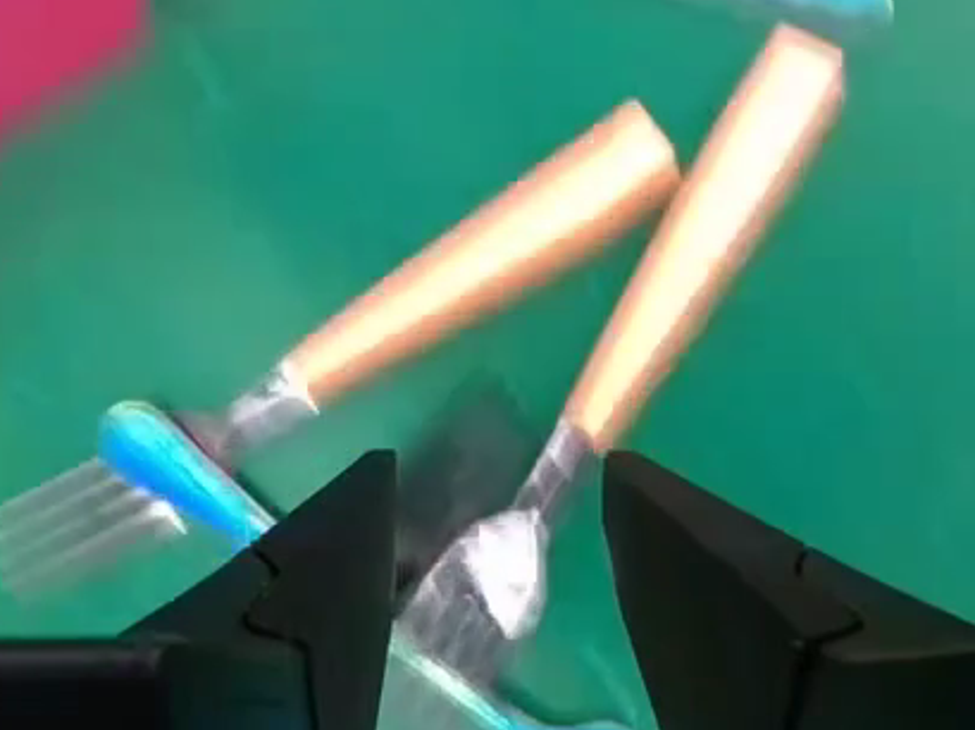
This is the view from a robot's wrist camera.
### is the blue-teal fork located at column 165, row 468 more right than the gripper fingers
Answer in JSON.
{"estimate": false}

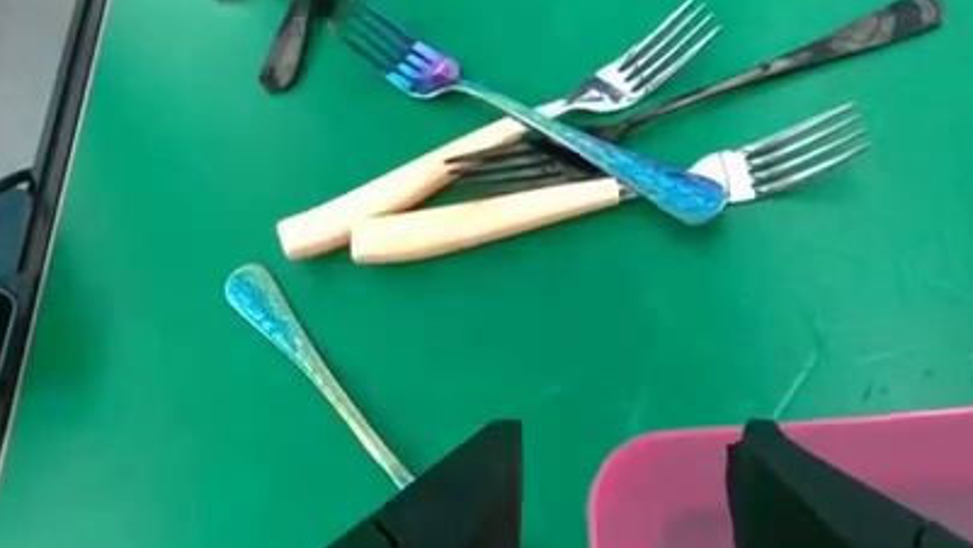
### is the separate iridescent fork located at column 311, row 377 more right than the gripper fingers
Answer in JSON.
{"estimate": false}

